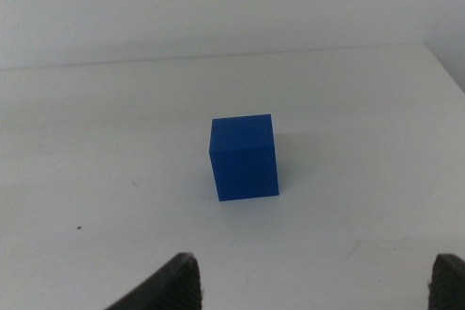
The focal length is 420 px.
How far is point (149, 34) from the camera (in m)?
0.60
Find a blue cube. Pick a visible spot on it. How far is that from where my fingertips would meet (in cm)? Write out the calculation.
Where the fingertips would meet: at (313, 284), depth ~ 11.9 cm
Blue cube: at (242, 141), depth ~ 33.2 cm
Ahead = object depth - fingertip depth = 33.2 - 11.9 = 21.3 cm
Right of the fingertips ~ -4.3 cm
Down from the fingertips ~ -5.5 cm
Straight-line distance = sqrt(ahead**2 + right**2 + down**2) = sqrt(21.3**2 + (-4.3)**2 + (-5.5)**2) = 22.4 cm
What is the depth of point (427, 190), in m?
0.35
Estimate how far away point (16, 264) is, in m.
0.31
